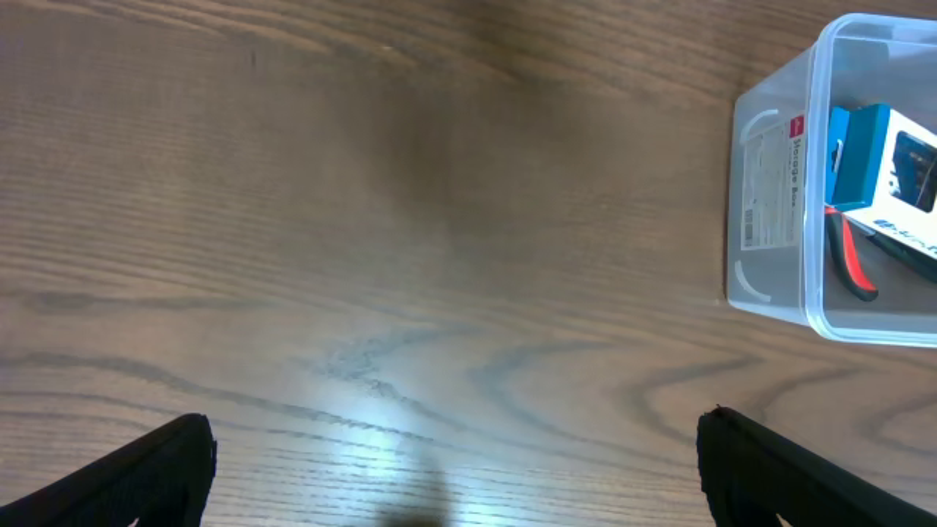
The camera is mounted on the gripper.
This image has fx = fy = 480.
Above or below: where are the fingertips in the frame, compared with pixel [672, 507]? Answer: Above.
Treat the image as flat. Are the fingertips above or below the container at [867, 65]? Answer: Below.
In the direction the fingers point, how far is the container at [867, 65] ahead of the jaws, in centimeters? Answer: 26.4 cm.
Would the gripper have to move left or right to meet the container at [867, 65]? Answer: Right.
